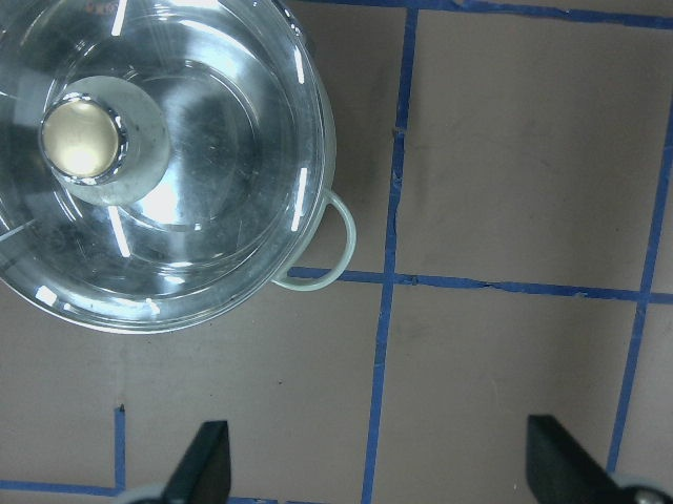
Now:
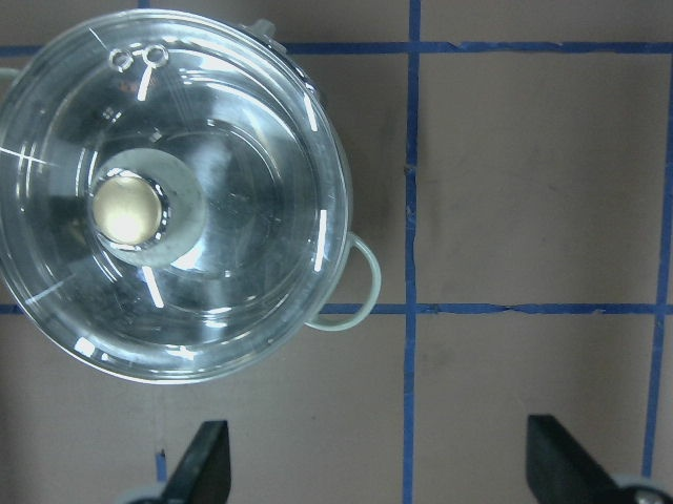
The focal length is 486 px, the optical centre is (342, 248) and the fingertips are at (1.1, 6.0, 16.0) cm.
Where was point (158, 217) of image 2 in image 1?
[114, 150]
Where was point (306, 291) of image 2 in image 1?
[275, 246]
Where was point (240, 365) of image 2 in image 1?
[202, 319]
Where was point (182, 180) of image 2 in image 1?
[146, 113]
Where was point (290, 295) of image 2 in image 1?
[259, 250]
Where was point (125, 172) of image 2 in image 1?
[82, 98]
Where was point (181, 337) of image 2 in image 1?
[145, 288]
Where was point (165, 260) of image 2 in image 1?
[123, 200]
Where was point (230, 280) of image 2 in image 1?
[200, 234]
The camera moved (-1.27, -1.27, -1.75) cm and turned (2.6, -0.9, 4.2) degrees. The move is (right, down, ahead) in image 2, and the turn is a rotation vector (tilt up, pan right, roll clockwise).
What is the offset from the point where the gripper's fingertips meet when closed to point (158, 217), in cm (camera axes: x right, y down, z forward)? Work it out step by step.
In image 1: (114, 150)
Lens distortion: small
Corrected for the turn = (114, 150) rotated by (-2.6, 0.9, -4.2) degrees = (119, 190)
Disparity in x = 119 - 158 = -39 px
Pixels from centre = 119 - 342 = -223 px
Depth = (focal length * move right - pixels from centre * move ahead) / disparity = (486 * (-1.27) - (-223) * (-1.75)) / (-39) = (-617.22 - 390.25) / (-39) = -1007.47 / (-39) = 25.8 cm
Right of the camera = (x - centre x) * depth / focal length = (158 - 342) * 25.8 / 486 = -9.8 cm
Down from the camera = (y - centre y) * depth / focal length = (217 - 248) * 25.8 / 486 = -1.6 cm
From the fingertips = (right, down, depth) - fingertips = (-9.8, -1.6, 25.8) - (1.1, 6.0, 16.0) = (-10.9, -7.6, 9.8) cm
Would closing now pinch that exact spot? no
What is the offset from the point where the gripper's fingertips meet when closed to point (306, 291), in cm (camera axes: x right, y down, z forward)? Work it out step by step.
In image 1: (275, 246)
Lens distortion: small
Corrected for the turn = (275, 246) rotated by (-2.6, 0.9, -4.2) degrees = (284, 273)
Disparity in x = 284 - 306 = -22 px
Pixels from centre = 284 - 342 = -58 px
Depth = (focal length * move right - pixels from centre * move ahead) / disparity = (486 * (-1.27) - (-58) * (-1.75)) / (-22) = (-617.22 - 101.5) / (-22) = -718.72 / (-22) = 32.7 cm
Right of the camera = (x - centre x) * depth / focal length = (306 - 342) * 32.7 / 486 = -2.4 cm
Down from the camera = (y - centre y) * depth / focal length = (291 - 248) * 32.7 / 486 = 2.9 cm
From the fingertips = (right, down, depth) - fingertips = (-2.4, 2.9, 32.7) - (1.1, 6.0, 16.0) = (-3.5, -3.1, 16.7) cm
Would closing now pinch that exact spot? no
